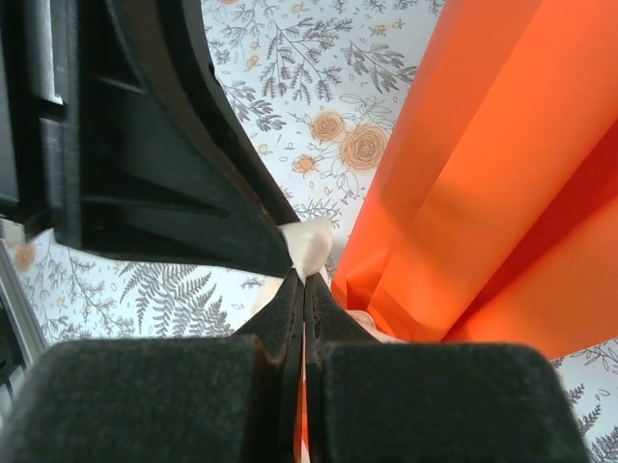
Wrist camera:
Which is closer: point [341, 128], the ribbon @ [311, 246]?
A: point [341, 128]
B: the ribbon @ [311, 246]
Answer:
B: the ribbon @ [311, 246]
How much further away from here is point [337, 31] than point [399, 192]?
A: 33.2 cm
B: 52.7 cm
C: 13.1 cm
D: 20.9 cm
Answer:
C: 13.1 cm
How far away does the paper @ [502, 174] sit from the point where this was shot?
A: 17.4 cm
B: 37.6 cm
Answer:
A: 17.4 cm
